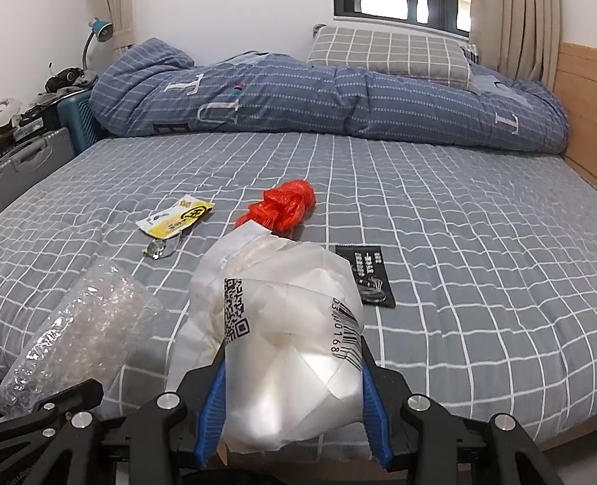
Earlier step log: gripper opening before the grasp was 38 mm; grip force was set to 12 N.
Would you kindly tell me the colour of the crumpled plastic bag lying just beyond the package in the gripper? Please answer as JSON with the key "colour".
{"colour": "red"}

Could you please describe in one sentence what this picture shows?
A two-fingered gripper holds a white plastic package with printed codes over a bed, where several small items lie on a checked sheet and bedding is piled at the far end.

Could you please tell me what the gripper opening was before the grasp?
It was 38 mm.

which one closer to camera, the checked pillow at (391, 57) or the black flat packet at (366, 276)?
black flat packet

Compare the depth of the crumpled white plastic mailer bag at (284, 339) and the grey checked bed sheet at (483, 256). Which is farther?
grey checked bed sheet

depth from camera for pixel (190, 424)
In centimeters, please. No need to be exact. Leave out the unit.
6

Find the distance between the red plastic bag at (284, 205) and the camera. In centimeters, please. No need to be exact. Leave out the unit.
38

